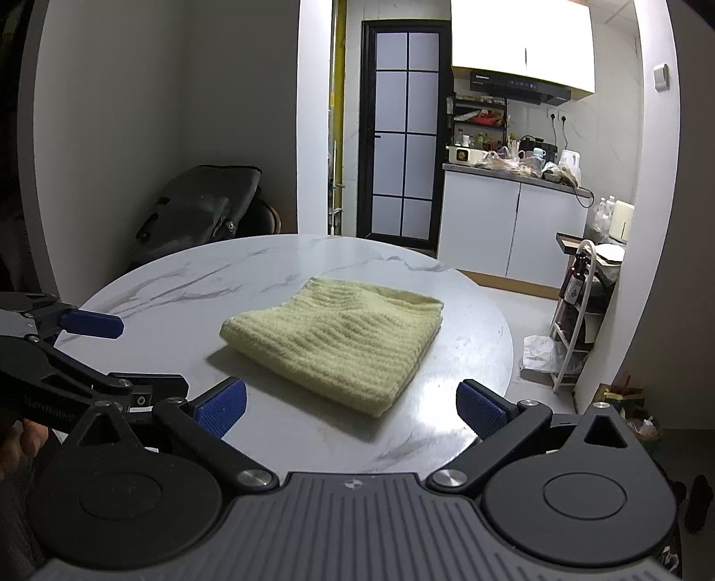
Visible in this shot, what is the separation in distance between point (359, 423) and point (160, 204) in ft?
3.19

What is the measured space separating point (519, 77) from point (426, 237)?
1.51 meters

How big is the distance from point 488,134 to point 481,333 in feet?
7.44

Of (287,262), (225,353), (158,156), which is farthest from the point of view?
(158,156)

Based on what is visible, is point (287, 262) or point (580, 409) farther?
point (580, 409)

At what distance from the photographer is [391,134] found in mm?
2397

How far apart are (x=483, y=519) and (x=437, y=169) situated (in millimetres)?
2642

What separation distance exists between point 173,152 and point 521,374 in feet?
5.53

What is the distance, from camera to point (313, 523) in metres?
0.04

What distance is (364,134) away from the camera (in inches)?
95.18

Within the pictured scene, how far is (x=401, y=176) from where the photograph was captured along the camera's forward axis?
252.7 cm

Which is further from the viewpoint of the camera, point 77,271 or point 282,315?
point 77,271

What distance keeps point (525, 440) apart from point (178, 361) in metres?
0.29

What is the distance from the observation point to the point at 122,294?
397 millimetres

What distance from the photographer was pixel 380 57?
6.949 feet

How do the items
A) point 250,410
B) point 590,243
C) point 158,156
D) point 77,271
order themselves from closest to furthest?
point 250,410, point 77,271, point 158,156, point 590,243

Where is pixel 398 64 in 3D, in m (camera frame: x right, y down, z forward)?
(0.343, -1.878, 2.106)

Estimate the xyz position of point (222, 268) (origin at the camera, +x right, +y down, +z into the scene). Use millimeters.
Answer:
(-204, -53, 482)

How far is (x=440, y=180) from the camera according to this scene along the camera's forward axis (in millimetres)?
2369

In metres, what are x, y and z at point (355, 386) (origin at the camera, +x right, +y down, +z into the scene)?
(0.001, 0.060, 0.233)

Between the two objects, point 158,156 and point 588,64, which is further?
point 588,64

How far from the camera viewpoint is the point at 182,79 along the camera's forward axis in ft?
2.85

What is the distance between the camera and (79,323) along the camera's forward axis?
0.619 ft
